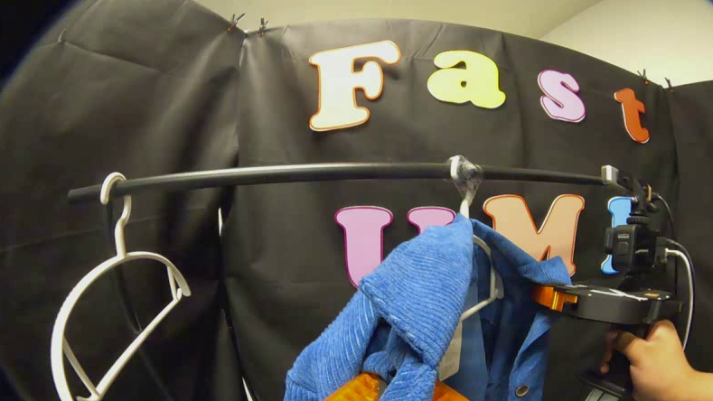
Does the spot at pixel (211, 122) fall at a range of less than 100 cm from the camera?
Yes
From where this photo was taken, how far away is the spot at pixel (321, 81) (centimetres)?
Close to 75.1 cm.
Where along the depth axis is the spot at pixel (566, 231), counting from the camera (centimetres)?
That's 67.2 cm.
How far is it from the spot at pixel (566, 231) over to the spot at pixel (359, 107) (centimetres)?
Approximately 70.9 cm.
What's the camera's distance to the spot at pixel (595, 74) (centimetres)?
That's 68.2 cm.
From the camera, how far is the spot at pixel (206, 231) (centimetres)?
The spot at pixel (206, 231) sits about 64.7 cm away.
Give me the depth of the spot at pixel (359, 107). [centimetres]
I'd say 73.9 cm.
